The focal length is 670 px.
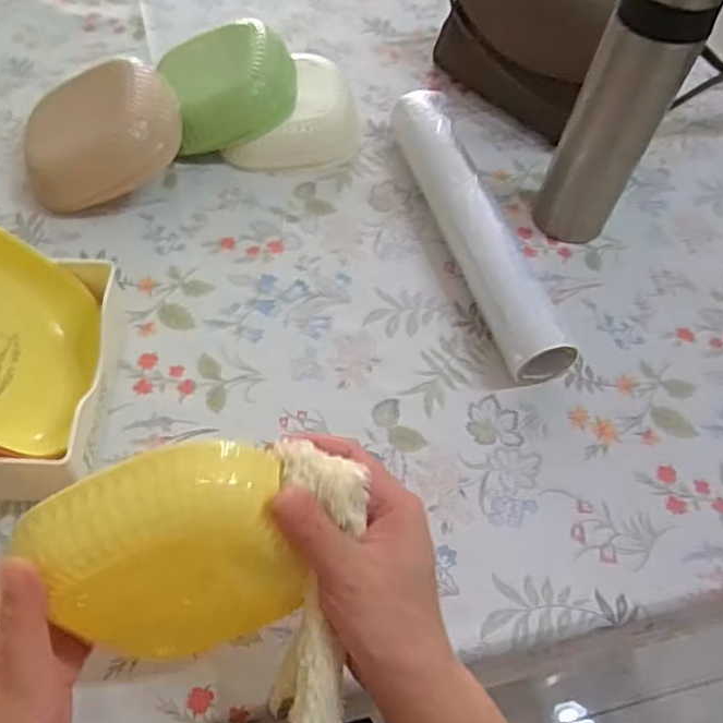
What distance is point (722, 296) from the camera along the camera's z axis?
60.5cm

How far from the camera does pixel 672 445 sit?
0.503 m

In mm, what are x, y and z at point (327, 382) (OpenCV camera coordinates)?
(-26, 16, 501)

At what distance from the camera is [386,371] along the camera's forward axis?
20.30 inches

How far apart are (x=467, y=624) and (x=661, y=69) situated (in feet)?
1.314

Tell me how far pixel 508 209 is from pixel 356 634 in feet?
1.457

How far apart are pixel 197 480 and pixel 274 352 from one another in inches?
9.60

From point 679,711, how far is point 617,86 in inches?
39.48

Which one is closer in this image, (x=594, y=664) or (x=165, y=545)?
(x=165, y=545)

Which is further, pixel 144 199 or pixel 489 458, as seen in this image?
pixel 144 199

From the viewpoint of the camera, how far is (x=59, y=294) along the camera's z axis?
453 mm

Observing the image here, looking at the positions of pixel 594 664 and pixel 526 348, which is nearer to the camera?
pixel 526 348

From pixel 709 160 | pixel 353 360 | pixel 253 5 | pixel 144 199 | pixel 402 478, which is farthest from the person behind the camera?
pixel 253 5

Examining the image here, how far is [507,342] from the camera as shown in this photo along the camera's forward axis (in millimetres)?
515

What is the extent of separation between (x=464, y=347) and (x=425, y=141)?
0.205 m

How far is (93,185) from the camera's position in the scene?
54.6 centimetres

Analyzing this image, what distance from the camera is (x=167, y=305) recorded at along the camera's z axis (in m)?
0.525

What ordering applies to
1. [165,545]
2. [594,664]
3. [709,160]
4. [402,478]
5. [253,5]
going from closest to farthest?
[165,545] < [402,478] < [709,160] < [253,5] < [594,664]

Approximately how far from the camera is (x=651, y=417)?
1.695 feet

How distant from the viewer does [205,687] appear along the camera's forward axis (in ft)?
1.208

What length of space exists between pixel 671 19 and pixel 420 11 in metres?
0.426

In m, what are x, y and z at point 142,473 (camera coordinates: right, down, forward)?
(-0.093, 0.048, 0.275)

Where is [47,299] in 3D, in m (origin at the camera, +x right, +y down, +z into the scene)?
(-0.218, -0.043, 0.450)
